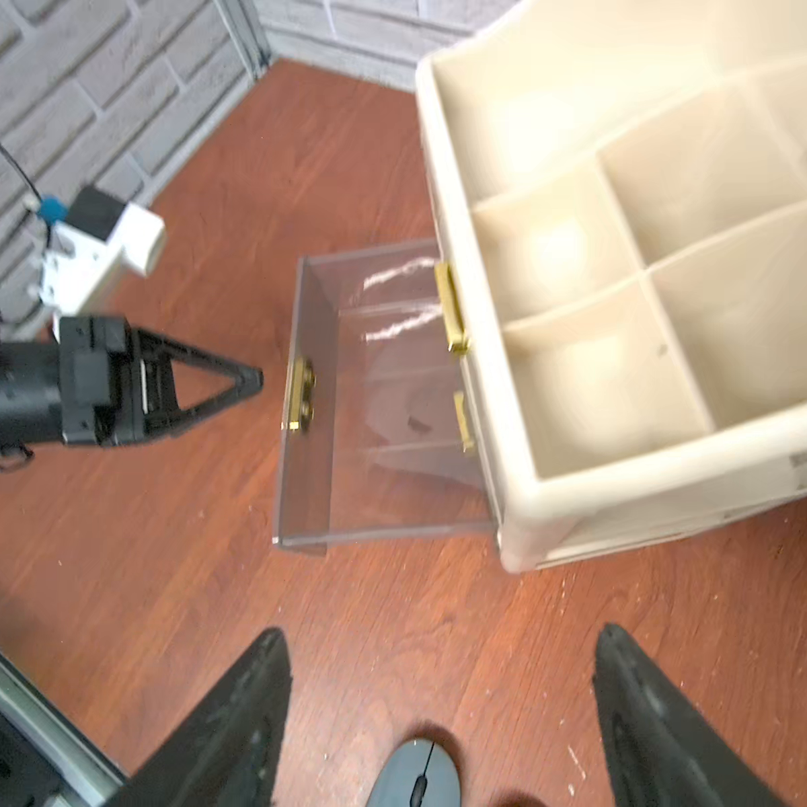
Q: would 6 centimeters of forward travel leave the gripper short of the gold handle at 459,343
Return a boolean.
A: true
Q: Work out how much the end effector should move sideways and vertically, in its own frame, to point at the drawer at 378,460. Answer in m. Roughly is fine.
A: left: 0.07 meters, then down: 0.14 meters
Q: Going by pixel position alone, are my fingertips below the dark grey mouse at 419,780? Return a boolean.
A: false
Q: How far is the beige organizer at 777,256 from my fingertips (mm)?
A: roughly 151 millimeters
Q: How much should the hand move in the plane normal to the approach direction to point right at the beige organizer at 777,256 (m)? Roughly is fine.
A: right: 0.11 meters, then up: 0.06 meters
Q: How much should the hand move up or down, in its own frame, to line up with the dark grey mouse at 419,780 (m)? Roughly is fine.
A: down: 0.26 meters
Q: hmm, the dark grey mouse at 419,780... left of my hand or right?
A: left
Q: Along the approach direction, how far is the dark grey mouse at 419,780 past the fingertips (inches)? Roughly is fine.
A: roughly 4 inches
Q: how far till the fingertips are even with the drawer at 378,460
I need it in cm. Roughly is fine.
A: roughly 28 centimeters
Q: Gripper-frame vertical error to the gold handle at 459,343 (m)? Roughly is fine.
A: up: 0.03 meters
